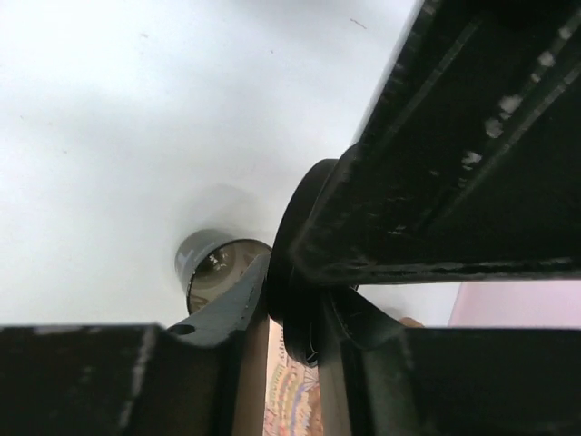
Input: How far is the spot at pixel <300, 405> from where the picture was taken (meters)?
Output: About 0.377 meters from the camera.
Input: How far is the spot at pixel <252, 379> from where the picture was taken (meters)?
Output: About 0.075 meters from the camera.
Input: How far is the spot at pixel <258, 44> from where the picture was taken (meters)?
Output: About 0.354 meters from the camera.
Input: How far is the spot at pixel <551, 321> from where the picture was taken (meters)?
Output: About 0.548 meters from the camera.
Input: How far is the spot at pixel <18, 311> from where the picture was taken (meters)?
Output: About 0.294 meters from the camera.
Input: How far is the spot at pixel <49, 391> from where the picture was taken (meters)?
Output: About 0.031 meters from the camera.
